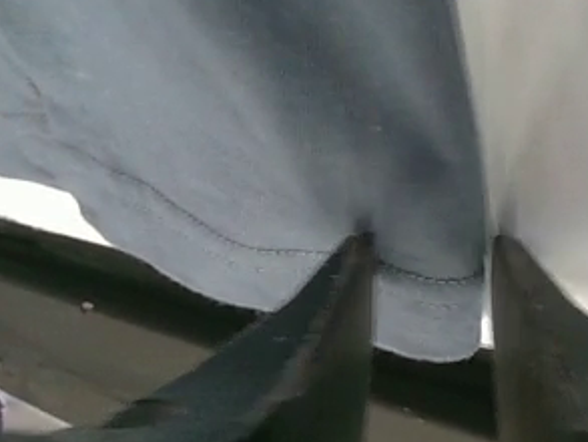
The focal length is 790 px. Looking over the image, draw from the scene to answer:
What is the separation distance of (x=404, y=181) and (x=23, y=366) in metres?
0.305

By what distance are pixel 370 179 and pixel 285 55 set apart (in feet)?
0.107

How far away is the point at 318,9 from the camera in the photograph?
14.9 centimetres

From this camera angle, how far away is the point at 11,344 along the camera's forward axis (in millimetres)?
394

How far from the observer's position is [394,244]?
0.571ft

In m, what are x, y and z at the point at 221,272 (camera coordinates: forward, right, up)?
(0.228, -0.020, -0.014)

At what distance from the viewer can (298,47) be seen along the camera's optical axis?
0.520 ft

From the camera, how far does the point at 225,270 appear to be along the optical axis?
226 mm

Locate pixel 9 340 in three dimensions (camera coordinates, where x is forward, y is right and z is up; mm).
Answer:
(394, -140, -59)

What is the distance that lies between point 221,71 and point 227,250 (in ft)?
0.200

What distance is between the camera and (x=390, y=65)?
14.7 centimetres

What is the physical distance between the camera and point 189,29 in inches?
7.02

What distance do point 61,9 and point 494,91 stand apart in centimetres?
12.6

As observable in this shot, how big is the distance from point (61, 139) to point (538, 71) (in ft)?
0.562

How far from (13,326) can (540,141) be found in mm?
300

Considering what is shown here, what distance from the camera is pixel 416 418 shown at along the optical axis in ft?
0.681

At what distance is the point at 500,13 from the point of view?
0.130 m

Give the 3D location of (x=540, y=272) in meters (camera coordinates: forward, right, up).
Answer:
(0.130, 0.045, -0.009)
